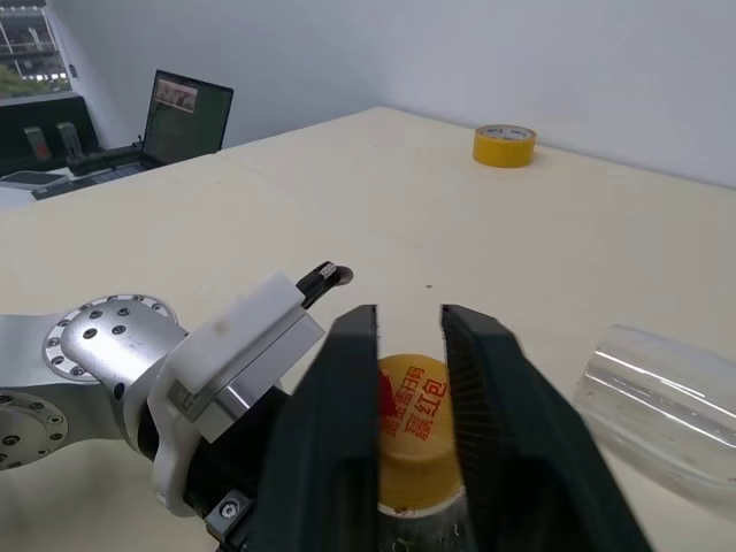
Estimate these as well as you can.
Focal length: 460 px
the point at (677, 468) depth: 24.8 cm
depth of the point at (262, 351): 13.5 cm
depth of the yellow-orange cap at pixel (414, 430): 9.5 cm
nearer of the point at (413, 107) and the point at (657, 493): the point at (657, 493)
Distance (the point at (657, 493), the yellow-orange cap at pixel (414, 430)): 22.9 cm
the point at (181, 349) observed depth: 12.8 cm
